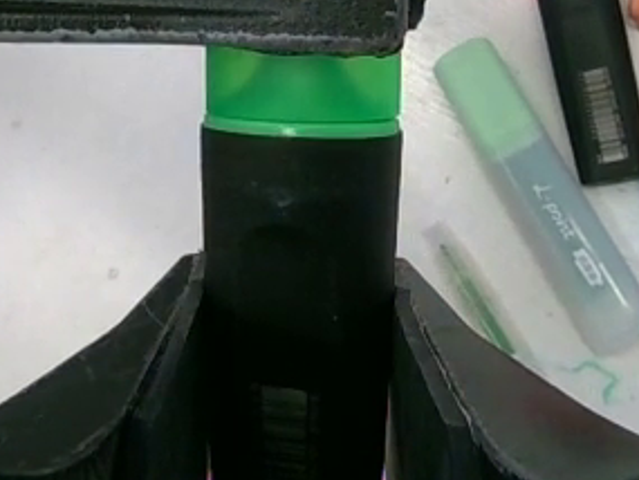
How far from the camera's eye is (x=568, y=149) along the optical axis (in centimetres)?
31.0

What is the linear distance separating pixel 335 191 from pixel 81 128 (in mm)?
298

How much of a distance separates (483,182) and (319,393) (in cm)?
20.8

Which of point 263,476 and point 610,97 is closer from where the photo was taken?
point 263,476

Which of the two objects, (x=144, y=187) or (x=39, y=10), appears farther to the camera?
(x=144, y=187)

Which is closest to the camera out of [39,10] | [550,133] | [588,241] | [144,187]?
[39,10]

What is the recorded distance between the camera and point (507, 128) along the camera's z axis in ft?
0.994

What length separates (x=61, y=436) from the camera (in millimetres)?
80

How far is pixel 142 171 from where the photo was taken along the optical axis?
14.82 inches

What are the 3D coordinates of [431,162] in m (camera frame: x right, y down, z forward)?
(0.042, -0.029, 0.329)

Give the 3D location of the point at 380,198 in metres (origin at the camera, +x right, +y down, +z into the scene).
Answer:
(0.008, -0.006, 0.121)

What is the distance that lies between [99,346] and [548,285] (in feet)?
0.745

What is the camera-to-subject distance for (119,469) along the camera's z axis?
7.6 cm

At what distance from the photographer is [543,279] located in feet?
1.013

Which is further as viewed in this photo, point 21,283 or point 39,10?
point 21,283

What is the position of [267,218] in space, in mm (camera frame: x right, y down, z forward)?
(-7, -3, 119)

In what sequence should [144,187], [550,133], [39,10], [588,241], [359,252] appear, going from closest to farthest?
[39,10] → [359,252] → [588,241] → [550,133] → [144,187]

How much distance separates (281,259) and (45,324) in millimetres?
288

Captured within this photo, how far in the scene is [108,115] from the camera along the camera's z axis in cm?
38.7

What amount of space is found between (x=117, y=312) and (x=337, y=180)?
0.889ft

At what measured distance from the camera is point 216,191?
4.77 inches

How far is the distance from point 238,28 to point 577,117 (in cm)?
22.2

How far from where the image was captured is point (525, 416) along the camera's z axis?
8.7cm
